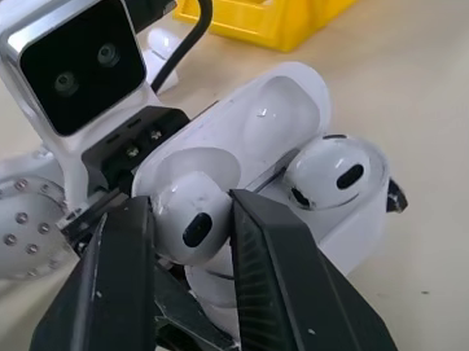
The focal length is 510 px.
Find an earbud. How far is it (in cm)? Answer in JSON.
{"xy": [325, 176], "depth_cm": 11.6}
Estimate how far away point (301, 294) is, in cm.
6.6
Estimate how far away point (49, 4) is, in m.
0.17
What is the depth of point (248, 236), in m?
0.08
